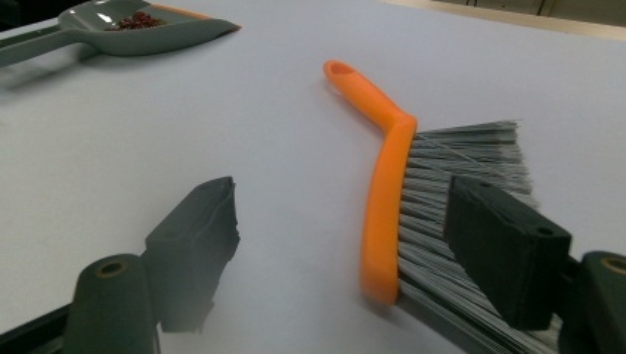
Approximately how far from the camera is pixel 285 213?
0.174m

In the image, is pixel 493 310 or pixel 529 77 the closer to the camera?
pixel 493 310

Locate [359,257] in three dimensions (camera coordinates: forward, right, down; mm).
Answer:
(152, 23, 38)

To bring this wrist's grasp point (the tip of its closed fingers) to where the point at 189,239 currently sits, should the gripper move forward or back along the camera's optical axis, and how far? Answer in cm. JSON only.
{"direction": "back", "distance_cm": 4.5}

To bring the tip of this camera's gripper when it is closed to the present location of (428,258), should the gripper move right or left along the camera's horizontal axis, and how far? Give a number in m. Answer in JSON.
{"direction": "right", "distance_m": 0.043}

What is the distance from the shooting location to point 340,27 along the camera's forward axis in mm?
358

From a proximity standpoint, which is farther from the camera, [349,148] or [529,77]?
[529,77]

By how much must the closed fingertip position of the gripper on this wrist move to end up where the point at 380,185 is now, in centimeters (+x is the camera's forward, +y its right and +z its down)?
(4.8, 2.5, -0.4)

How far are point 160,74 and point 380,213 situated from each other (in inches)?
10.46

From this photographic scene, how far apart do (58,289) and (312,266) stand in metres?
0.121

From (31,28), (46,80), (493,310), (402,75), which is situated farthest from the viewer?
(31,28)

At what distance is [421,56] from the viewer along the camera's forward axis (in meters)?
0.293

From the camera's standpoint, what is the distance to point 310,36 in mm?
347

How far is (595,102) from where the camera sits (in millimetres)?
226

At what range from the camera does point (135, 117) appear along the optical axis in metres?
0.254

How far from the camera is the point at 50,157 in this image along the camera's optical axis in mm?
225

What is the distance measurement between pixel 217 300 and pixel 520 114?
0.226m

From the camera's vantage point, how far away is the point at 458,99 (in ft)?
0.788

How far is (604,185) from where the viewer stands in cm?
17.2

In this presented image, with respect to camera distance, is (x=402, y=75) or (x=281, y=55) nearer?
(x=402, y=75)

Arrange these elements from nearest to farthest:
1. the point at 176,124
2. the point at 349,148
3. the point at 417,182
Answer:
the point at 417,182 → the point at 349,148 → the point at 176,124

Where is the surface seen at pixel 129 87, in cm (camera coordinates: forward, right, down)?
(29.2, -16.7, -8.2)

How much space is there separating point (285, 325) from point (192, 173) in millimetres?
114

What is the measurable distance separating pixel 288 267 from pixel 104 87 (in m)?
0.265

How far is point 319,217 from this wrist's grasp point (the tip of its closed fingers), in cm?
6.0

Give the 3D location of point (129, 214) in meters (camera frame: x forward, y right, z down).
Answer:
(0.181, -0.104, 0.021)

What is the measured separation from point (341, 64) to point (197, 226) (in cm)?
22.2
